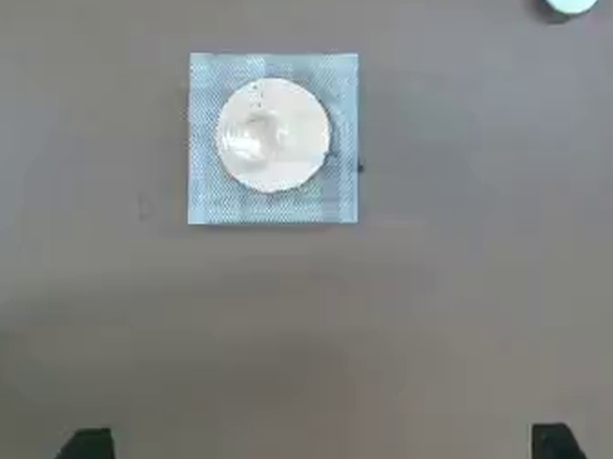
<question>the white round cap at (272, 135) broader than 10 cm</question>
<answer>No</answer>
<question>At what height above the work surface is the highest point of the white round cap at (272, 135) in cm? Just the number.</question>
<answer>13.5</answer>
